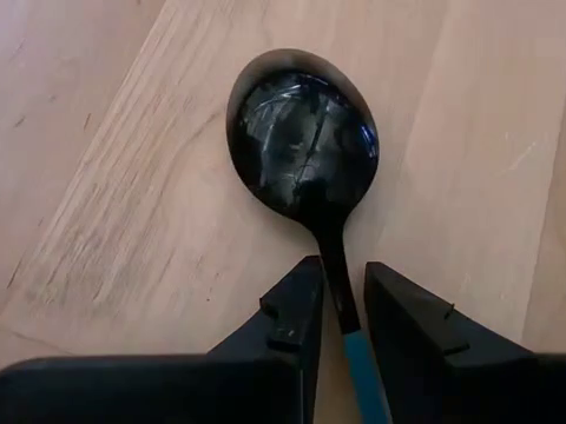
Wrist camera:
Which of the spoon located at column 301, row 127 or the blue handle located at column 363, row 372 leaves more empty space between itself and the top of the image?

The blue handle

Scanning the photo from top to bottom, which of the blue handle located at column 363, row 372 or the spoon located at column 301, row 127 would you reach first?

The spoon

